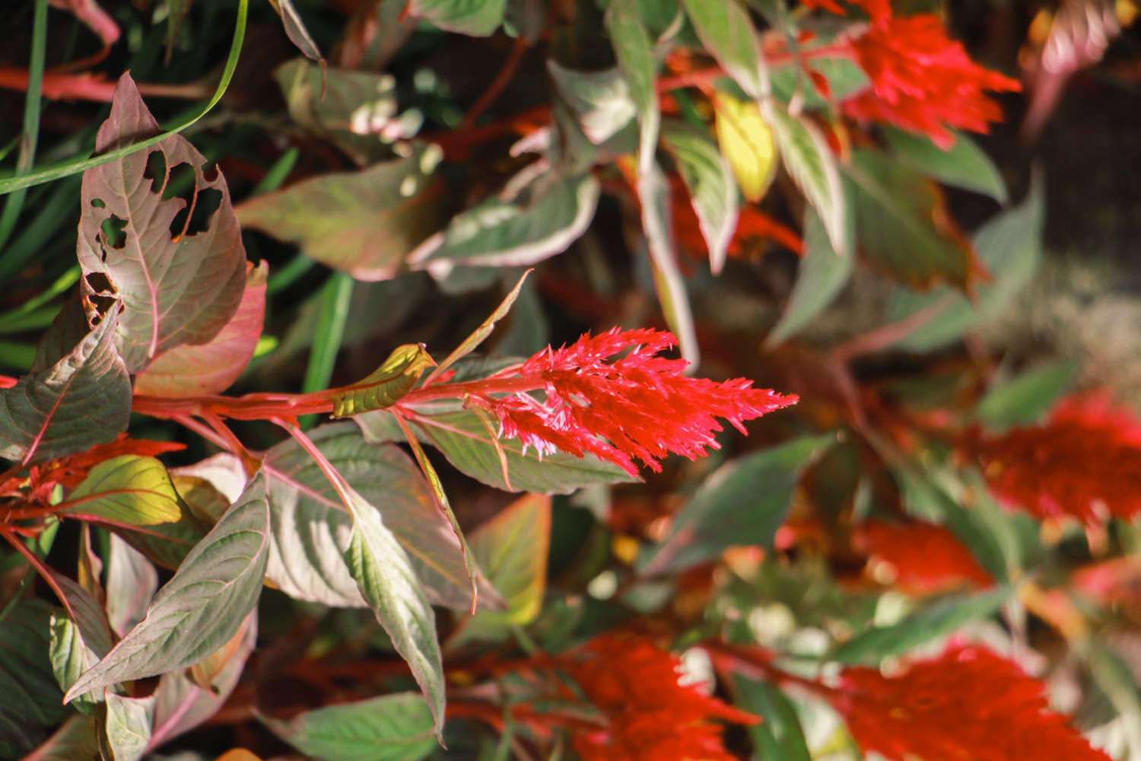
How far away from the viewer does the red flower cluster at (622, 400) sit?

8.1 inches

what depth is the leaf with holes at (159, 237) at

8.9 inches

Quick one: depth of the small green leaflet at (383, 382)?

8.7 inches

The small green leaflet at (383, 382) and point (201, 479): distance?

2.6 inches

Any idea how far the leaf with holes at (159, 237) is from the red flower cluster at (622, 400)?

4.4 inches

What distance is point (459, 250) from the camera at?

12.2 inches

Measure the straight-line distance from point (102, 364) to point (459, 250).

4.8 inches

